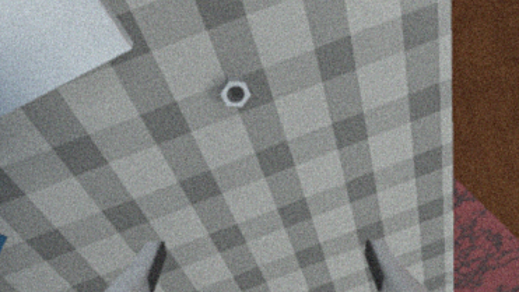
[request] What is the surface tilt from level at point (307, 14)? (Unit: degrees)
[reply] about 0°
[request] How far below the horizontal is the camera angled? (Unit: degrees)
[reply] about 56°
